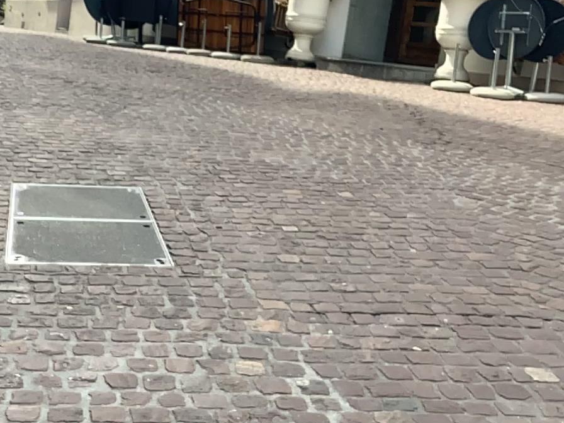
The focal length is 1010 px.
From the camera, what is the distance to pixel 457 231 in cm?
493

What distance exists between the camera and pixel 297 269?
4.12m

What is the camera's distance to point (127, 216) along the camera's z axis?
4584 mm

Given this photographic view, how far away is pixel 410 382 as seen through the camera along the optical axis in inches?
123

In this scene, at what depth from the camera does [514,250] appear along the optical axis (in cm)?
471

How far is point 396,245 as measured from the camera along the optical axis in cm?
460

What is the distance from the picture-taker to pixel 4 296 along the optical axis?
3435 mm

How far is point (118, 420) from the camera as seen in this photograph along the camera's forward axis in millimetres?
2653

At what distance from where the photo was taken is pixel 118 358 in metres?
3.04
